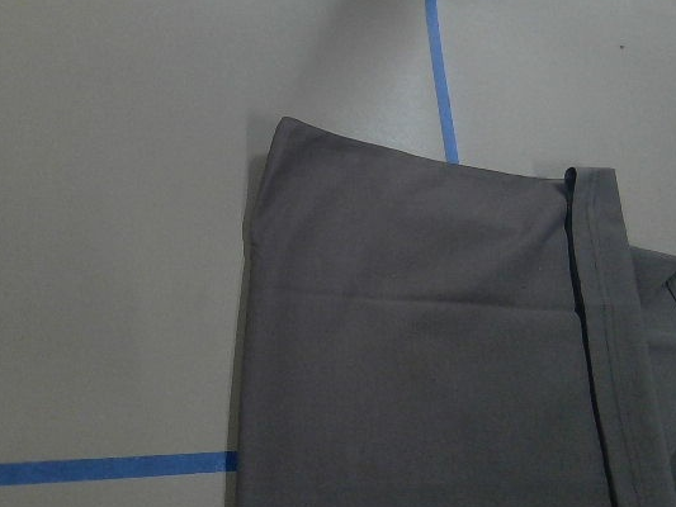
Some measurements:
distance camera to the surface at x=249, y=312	13.0 inches.
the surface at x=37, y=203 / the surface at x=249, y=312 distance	5.1 inches.
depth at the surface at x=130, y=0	14.9 inches.
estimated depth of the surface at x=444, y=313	14.7 inches.
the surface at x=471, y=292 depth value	15.1 inches.
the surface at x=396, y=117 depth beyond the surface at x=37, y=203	4.0 inches.
